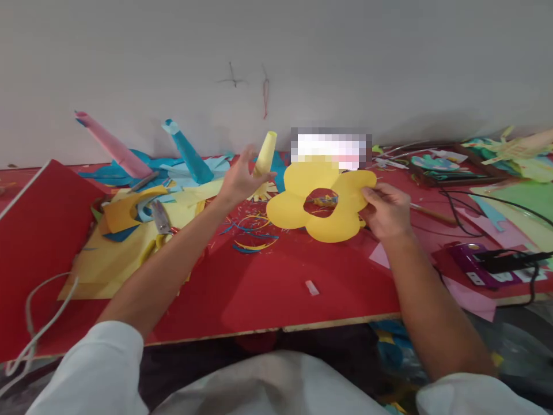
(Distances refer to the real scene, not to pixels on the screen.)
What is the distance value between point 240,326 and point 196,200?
0.35 m

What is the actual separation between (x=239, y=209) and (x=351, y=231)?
0.25 m

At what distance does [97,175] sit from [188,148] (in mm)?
302

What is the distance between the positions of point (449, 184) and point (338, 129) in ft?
1.21

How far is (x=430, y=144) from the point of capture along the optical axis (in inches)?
26.30

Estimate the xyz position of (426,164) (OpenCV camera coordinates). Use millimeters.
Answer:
(440, -166, 584)

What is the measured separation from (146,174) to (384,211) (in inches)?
22.51

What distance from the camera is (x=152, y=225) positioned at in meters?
0.39

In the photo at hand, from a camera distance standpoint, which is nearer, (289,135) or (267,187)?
(267,187)

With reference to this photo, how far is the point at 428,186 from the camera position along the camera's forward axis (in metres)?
0.55

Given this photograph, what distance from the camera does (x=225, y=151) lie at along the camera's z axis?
541mm

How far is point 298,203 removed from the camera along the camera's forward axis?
337 mm

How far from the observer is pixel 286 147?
558 mm

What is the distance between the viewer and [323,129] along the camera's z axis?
1.723 ft

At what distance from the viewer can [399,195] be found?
33.3 cm

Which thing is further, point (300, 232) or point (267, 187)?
point (267, 187)

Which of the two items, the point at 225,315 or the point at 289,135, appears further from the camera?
the point at 289,135

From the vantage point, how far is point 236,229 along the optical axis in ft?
1.31

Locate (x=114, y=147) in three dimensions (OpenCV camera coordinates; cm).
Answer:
(-35.1, -17.3, 36.8)

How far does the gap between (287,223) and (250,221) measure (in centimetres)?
10.0

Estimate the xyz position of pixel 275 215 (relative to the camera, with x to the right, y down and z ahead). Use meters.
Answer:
(-0.004, 0.021, 0.353)

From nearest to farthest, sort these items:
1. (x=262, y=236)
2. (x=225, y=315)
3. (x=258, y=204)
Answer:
(x=225, y=315) → (x=262, y=236) → (x=258, y=204)

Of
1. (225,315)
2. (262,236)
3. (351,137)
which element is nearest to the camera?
(225,315)
